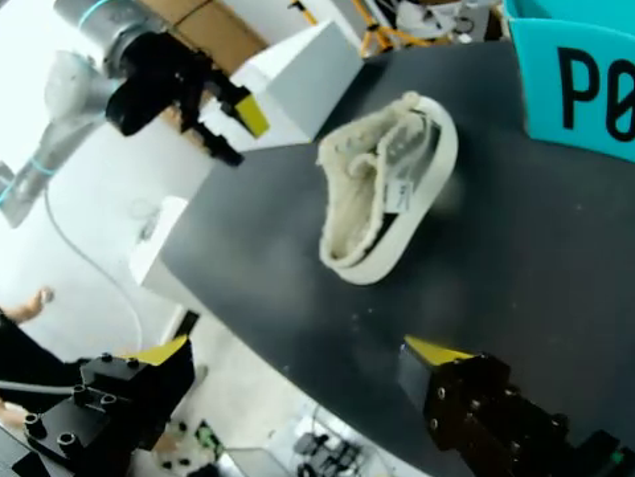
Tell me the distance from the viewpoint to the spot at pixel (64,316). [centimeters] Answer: 109.5 centimeters.
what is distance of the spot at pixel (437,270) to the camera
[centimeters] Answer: 25.8 centimeters.
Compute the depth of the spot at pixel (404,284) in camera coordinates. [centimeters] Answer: 27.2 centimeters.
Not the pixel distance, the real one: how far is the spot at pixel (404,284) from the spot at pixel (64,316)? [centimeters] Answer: 181.7 centimeters.
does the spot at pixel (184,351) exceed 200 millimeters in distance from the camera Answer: No.
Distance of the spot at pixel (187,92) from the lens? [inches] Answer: 9.4 inches.
